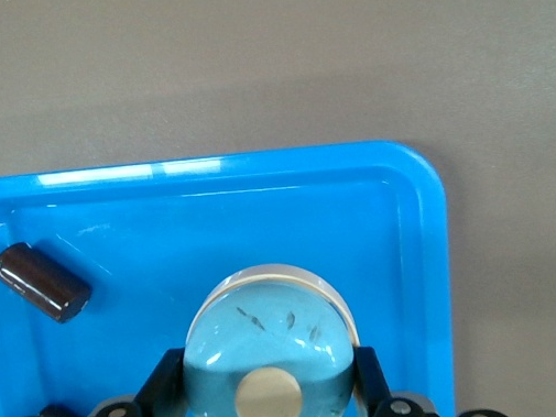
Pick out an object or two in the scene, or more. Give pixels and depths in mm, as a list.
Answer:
- blue bell (269, 380): 124 mm

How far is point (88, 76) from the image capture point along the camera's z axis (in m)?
0.295

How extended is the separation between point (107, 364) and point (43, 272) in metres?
0.084

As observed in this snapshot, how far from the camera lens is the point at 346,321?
14.7 cm

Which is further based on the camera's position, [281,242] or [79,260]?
[79,260]

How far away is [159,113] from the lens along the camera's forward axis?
287mm

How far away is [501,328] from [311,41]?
0.695 ft

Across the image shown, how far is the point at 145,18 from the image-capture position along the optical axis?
279mm

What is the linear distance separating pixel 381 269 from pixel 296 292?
0.139m

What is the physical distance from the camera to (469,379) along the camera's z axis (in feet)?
0.870

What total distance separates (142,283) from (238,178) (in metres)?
0.116

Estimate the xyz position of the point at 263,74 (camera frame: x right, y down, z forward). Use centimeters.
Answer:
(-0.9, -8.4, 26.6)

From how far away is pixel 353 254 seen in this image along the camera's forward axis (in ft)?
0.874

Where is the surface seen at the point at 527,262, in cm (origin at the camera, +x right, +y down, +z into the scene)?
(15.0, 3.2, 24.6)

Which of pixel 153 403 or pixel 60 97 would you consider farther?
pixel 60 97

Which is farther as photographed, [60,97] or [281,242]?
[60,97]

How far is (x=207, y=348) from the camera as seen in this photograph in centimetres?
13.2

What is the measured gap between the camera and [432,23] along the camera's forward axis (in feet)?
0.784
